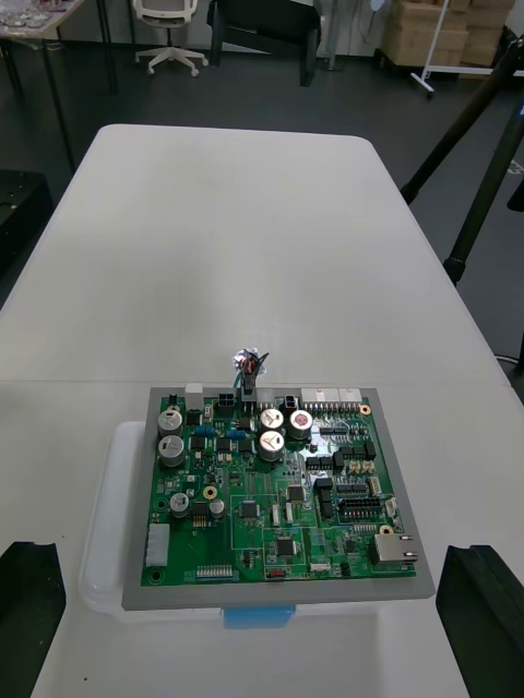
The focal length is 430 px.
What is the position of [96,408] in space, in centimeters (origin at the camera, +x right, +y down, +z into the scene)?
(-18.7, 6.9, 50.4)

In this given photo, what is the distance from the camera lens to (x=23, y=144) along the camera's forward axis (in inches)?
109.80

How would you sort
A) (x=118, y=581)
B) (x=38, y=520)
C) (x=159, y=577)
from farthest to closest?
(x=38, y=520)
(x=118, y=581)
(x=159, y=577)

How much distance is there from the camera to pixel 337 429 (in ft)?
1.111

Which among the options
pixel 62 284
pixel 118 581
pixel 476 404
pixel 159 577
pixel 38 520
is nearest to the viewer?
pixel 159 577

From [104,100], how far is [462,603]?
4.182 metres

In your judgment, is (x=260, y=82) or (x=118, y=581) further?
(x=260, y=82)

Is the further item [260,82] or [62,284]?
[260,82]

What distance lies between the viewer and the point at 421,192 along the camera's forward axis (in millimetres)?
2737

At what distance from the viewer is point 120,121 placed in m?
3.194

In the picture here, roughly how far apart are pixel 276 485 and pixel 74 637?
22.1 cm

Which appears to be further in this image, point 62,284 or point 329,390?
point 62,284

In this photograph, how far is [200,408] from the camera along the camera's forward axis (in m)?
0.342

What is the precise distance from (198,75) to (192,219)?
410.5cm

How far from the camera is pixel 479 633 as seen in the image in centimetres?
8.3

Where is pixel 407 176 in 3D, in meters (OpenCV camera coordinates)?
(1.027, -1.179, 2.885)

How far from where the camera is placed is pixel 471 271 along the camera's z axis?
2.132 m

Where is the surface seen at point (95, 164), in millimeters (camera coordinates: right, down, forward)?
(-367, -426, 974)

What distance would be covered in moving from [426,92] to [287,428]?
5.004 m

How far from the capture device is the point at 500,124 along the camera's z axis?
3.771 m

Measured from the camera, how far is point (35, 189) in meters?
2.020

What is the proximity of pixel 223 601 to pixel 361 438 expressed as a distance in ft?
0.504

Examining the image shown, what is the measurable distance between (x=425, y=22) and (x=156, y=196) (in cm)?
466.8
